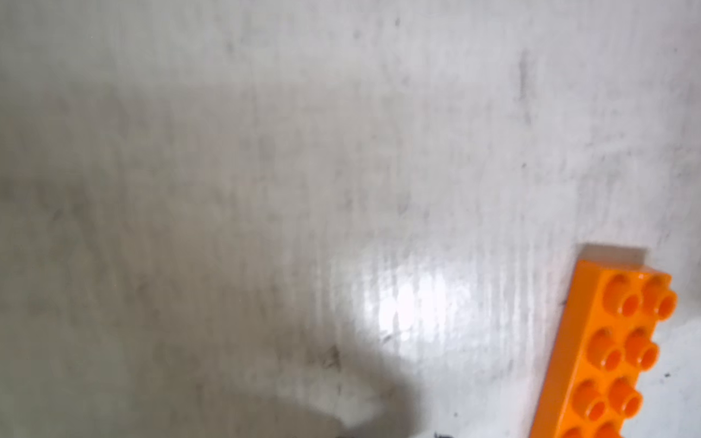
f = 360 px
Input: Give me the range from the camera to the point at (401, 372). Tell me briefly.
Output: 9.2 cm or so.
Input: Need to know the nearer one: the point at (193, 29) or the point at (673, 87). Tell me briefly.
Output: That's the point at (193, 29).
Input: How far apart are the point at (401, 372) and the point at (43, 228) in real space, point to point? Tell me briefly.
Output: My estimate is 7.8 cm.
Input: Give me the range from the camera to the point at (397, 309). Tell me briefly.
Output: Roughly 8.8 cm from the viewpoint.
